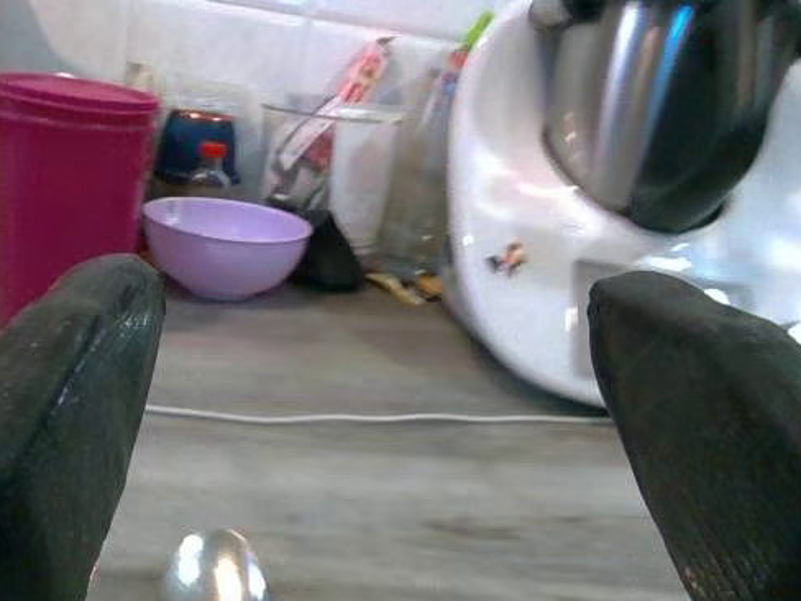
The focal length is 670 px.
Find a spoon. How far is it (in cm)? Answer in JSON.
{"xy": [207, 591], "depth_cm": 22.8}
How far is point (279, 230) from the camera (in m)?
0.604
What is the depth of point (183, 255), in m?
0.521
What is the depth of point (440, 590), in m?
0.277
